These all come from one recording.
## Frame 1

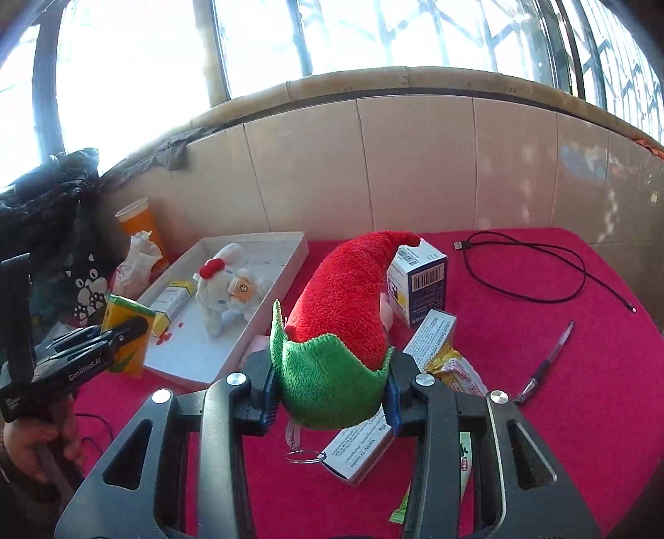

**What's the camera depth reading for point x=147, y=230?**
approx. 44.8 cm

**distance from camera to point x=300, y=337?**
approx. 8.7 cm

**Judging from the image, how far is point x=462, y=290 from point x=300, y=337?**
approx. 28.6 cm

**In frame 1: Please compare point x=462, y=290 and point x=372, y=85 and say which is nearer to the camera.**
point x=462, y=290

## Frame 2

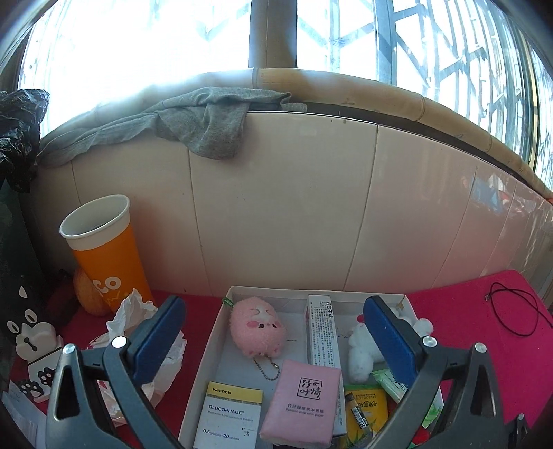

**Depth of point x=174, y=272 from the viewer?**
approx. 27.6 cm

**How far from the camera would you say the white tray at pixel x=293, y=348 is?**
approx. 23.3 cm

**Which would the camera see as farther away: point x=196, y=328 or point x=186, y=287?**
point x=186, y=287

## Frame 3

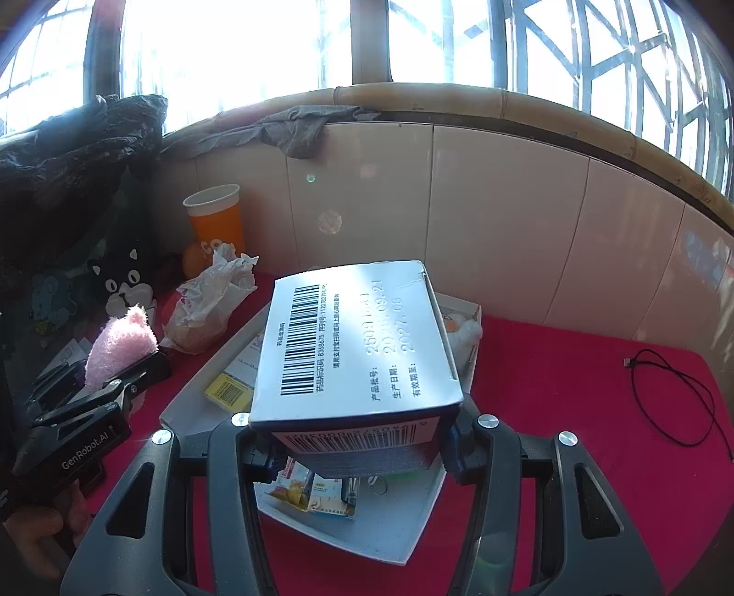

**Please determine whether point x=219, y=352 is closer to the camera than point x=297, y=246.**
yep

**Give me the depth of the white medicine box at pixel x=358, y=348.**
approx. 7.7 cm

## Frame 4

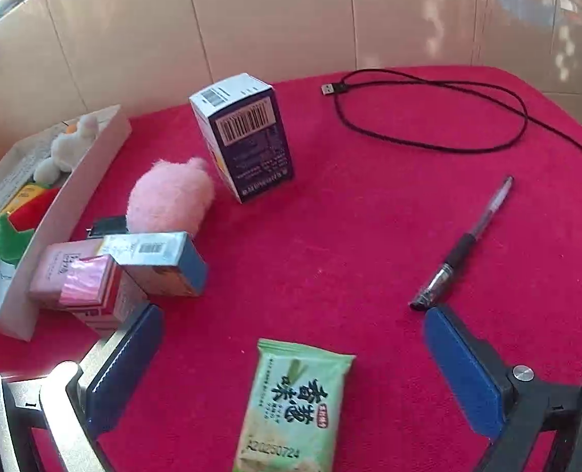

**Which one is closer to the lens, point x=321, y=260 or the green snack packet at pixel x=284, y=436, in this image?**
the green snack packet at pixel x=284, y=436

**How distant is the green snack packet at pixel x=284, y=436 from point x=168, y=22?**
approx. 42.5 cm

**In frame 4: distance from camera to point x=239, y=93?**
approx. 19.1 cm

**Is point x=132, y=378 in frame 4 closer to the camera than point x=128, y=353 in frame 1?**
yep

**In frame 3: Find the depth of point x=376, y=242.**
approx. 38.2 cm

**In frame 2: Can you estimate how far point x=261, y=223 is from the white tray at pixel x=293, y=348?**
approx. 15.7 cm

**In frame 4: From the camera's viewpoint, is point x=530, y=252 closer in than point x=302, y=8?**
yep

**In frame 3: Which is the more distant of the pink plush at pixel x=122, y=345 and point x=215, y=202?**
point x=215, y=202

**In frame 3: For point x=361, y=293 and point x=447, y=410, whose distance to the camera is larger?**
point x=361, y=293

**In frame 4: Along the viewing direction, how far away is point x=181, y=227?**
approx. 19.5 cm

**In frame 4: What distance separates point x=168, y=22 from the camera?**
approx. 30.4 cm

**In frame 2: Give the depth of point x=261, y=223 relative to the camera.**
approx. 24.0 cm

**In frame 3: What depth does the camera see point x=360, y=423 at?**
approx. 6.5 cm

